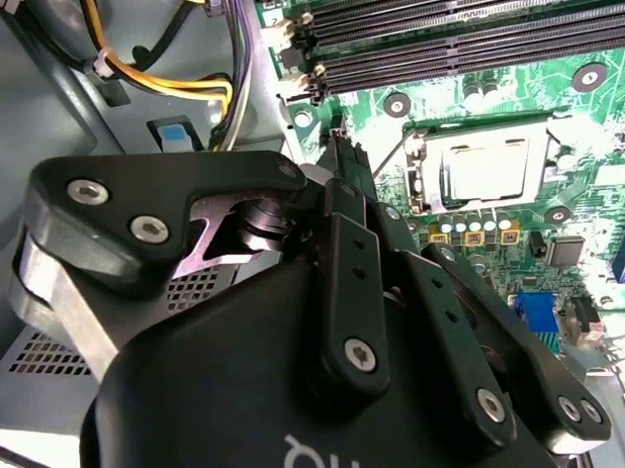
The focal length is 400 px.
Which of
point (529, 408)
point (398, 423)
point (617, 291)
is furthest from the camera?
point (617, 291)

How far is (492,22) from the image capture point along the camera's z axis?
147 millimetres

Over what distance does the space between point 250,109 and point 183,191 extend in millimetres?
126

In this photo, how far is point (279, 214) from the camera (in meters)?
0.118

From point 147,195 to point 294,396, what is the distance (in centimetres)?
4.9

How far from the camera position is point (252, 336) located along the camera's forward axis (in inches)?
2.77

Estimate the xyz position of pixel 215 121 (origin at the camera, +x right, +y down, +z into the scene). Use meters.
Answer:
(-0.051, -0.059, 0.210)

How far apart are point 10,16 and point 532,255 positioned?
278mm

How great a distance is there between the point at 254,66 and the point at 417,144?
8.3 cm

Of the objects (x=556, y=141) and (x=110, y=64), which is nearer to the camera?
(x=110, y=64)

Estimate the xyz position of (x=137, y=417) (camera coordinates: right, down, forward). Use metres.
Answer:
(-0.023, 0.024, 0.052)

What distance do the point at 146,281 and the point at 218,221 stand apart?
0.035m

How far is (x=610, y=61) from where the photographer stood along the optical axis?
0.152 meters

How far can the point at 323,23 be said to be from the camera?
0.153 metres

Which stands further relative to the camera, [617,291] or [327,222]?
[617,291]

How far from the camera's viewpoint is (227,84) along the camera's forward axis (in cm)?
15.5

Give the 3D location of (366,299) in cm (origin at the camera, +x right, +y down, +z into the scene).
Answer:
(1.1, 1.4, 8.3)

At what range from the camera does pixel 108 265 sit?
70 mm

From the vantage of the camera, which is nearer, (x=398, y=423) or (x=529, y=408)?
(x=398, y=423)

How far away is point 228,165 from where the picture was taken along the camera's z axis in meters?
0.104

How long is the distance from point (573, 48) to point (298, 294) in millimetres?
141

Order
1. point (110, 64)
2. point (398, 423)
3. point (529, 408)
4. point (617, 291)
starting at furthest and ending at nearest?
point (617, 291) > point (110, 64) > point (529, 408) > point (398, 423)

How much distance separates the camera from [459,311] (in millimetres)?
95
